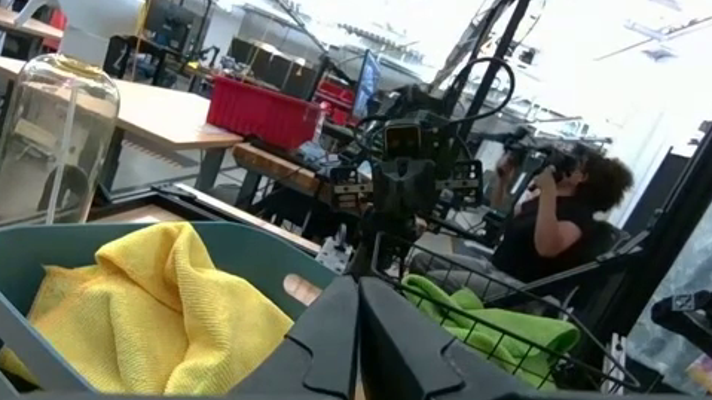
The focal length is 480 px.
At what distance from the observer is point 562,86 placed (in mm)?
5401

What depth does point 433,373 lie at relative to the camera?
6.5cm

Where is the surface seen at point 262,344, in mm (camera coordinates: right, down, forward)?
(-60, 91, 298)

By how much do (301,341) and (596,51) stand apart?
5.94 metres

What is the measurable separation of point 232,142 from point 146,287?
66.92 inches

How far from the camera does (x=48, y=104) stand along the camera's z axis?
33.4cm

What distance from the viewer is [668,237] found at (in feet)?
2.36

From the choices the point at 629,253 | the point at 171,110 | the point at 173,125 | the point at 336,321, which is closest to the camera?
the point at 336,321

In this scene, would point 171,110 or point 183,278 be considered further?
point 171,110

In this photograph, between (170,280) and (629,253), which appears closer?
(170,280)

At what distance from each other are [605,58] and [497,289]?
208.92 inches

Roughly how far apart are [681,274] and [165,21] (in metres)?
5.33

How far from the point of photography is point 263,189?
2270 millimetres

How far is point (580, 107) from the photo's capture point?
213.00 inches

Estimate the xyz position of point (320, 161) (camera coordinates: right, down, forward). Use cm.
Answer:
(-16.6, -17.3, 217.0)

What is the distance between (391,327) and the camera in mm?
79

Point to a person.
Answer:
(558, 207)

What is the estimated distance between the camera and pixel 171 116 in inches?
74.53
